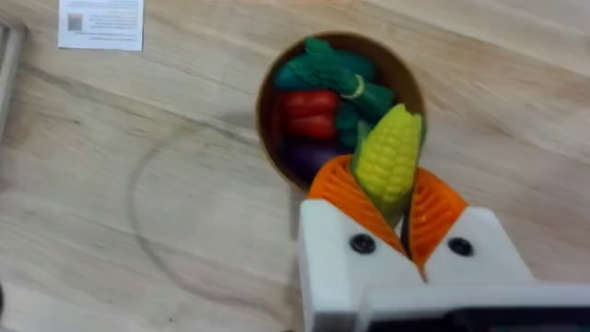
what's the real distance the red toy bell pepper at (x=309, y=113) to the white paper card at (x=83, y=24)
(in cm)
about 31.1 cm
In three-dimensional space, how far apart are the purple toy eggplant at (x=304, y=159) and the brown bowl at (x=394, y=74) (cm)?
about 11.8 cm
